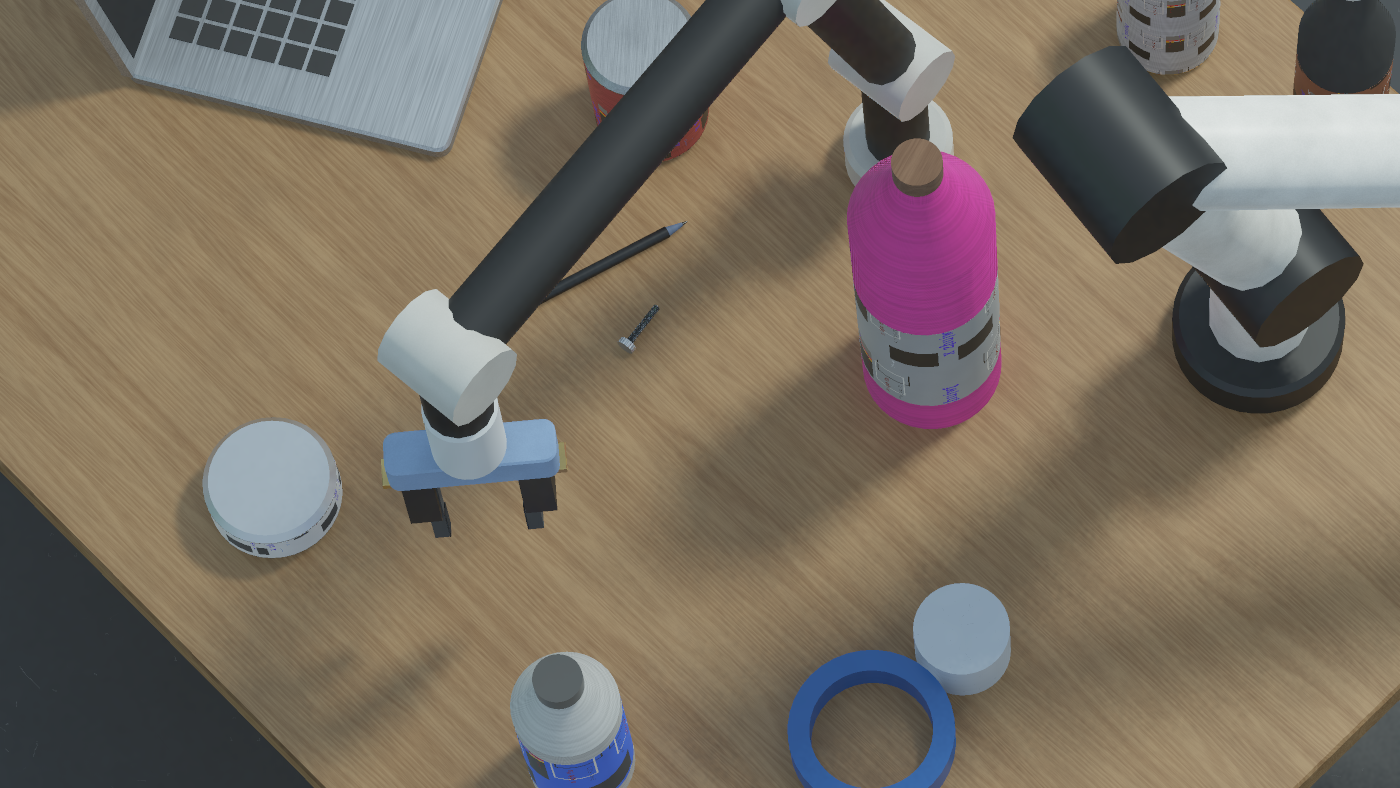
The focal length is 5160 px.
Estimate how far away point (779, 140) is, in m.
3.34
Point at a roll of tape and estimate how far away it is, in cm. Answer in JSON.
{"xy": [863, 673], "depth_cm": 317.9}
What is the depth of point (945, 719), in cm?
315.9
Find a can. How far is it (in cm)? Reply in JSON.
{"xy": [272, 487], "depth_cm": 323.5}
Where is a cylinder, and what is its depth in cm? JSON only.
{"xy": [962, 638], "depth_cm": 316.1}
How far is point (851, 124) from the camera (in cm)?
330.0
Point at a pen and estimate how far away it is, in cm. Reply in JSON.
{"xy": [613, 259], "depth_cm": 330.7}
